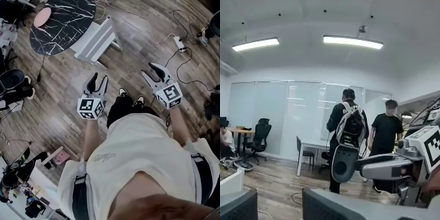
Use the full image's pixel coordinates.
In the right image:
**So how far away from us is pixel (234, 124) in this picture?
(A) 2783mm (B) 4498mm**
A

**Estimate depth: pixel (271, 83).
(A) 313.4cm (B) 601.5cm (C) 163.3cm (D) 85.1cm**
A

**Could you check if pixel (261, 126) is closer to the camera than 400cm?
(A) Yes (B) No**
A

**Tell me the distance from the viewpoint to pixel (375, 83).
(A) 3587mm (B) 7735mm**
A

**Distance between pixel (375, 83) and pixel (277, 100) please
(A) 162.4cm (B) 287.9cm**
B

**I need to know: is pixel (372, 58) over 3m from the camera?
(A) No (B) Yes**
B

